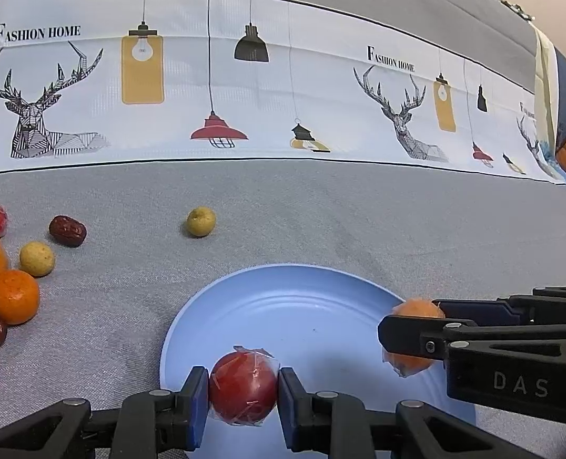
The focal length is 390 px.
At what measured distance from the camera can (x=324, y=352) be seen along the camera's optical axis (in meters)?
0.257

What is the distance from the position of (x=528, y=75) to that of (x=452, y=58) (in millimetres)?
424

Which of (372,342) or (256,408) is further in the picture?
(372,342)

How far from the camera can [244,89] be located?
565mm

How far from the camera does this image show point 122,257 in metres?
0.294

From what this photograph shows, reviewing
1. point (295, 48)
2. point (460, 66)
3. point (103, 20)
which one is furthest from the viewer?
point (460, 66)

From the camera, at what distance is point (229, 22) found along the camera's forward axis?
1.779 ft

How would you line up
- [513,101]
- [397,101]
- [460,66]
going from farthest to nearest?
[513,101] > [460,66] > [397,101]

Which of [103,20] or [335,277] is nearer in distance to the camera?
[335,277]

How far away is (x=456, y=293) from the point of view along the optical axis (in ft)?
1.186

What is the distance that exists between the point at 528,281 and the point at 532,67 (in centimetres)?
93.3

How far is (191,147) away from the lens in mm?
486

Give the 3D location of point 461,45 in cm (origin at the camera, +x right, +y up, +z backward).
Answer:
(42.8, 44.9, -79.1)

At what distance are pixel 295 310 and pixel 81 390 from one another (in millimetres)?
158

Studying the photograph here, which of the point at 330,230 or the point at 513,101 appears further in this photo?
the point at 513,101

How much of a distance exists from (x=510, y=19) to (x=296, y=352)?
1.144 metres

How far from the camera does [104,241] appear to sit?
0.305m

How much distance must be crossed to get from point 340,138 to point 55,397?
0.552m

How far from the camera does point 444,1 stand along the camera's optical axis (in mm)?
735

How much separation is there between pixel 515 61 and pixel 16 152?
1.198 meters

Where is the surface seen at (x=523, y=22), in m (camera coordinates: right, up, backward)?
(0.744, 0.659, -0.908)

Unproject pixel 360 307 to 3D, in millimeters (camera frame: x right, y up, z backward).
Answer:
(59, -58, -291)

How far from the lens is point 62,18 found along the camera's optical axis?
16.79 inches
